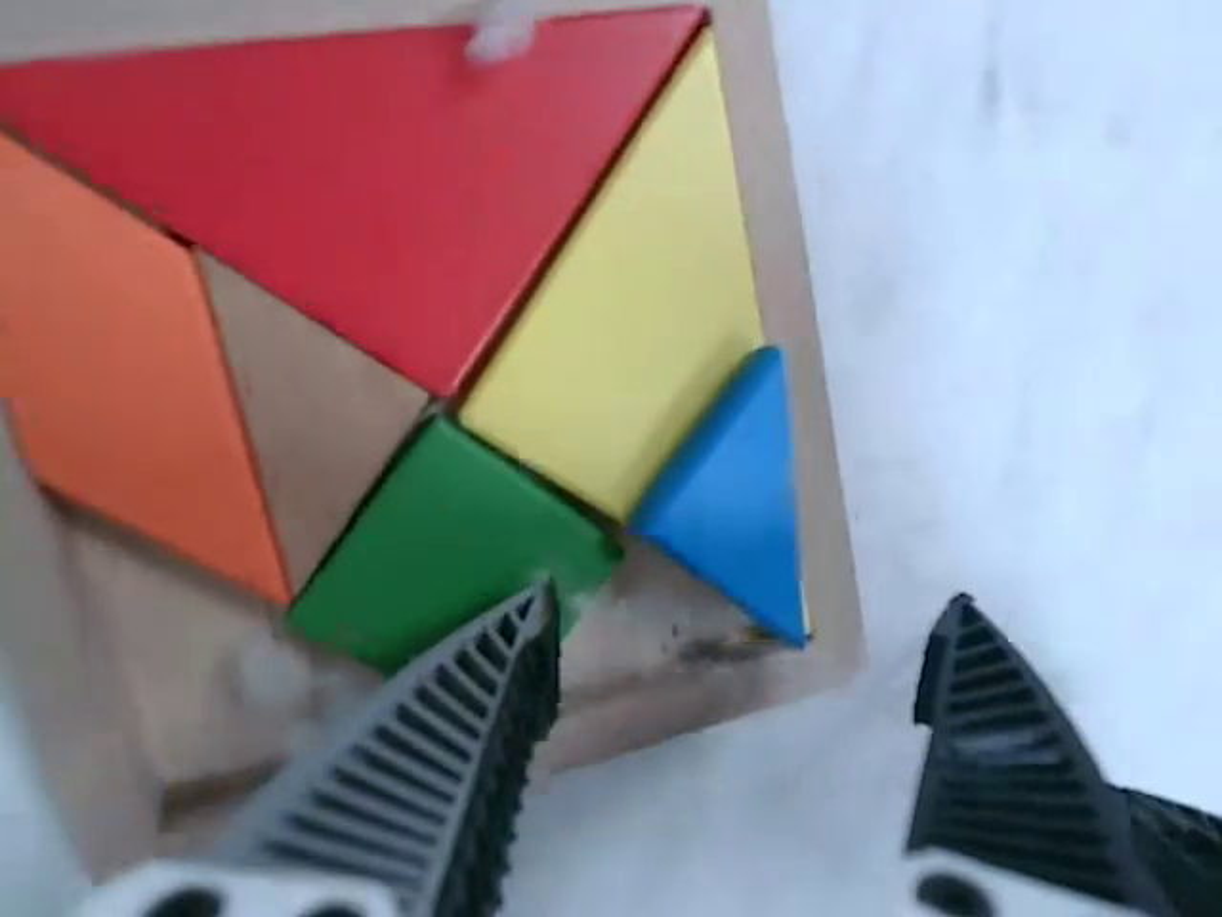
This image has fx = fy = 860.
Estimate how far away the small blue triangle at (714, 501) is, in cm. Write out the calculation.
Physical size: about 2.5 cm
Opposite edges: (636, 508), (796, 495)
Size in the image = sqrt((796 - 636)^2 + (508 - 495)^2) = 161 px
Distance from the camera = focal length * physical size / size in the image = 860 * 2.5 / 161 = 13.4 cm
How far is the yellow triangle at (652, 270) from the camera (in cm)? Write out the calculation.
Physical size: about 3.4 cm
Opposite edges: (578, 223), (765, 343)
Size in the image = sqrt((765 - 578)^2 + (343 - 223)^2) = 222 px
Distance from the camera = focal length * physical size / size in the image = 860 * 3.4 / 222 = 13.2 cm
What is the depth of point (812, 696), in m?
0.15
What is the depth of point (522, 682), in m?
0.11
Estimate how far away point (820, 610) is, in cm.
14.5
